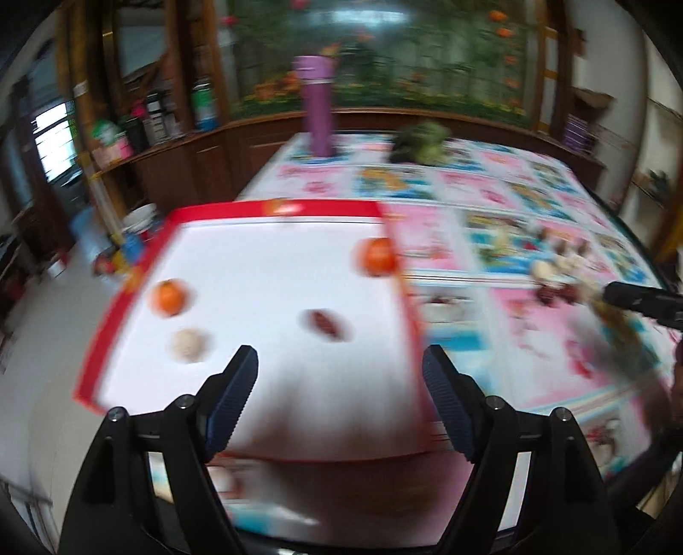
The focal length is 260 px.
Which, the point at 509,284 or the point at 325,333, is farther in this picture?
the point at 509,284

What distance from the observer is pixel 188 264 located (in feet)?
0.795

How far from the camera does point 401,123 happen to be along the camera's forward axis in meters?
1.088

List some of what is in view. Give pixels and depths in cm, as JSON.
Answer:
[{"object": "purple flask", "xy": [318, 111], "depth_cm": 42.7}, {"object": "red-rimmed white tray", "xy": [277, 209], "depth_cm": 28.5}, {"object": "red date", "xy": [326, 325], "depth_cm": 19.1}, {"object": "pale knobbly fruit", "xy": [188, 346], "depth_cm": 15.7}, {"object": "green vegetable", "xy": [420, 145], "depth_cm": 41.1}]

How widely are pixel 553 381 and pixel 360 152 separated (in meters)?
0.513

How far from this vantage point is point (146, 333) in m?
0.181

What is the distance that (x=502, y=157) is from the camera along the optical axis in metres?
0.487

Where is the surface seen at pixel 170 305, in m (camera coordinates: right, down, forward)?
(-0.137, 0.020, 0.183)

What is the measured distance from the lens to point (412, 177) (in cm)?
39.8

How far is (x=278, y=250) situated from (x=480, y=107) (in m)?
1.444

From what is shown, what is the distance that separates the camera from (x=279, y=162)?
0.453 metres

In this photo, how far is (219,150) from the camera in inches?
46.56

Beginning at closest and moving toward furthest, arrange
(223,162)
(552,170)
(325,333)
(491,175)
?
(325,333) → (491,175) → (552,170) → (223,162)

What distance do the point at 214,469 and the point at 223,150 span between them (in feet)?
4.814

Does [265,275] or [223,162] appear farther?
[223,162]

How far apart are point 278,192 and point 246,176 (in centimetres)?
116.0

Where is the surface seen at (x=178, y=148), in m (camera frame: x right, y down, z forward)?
(-0.824, -0.682, 1.040)

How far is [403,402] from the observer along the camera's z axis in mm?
151
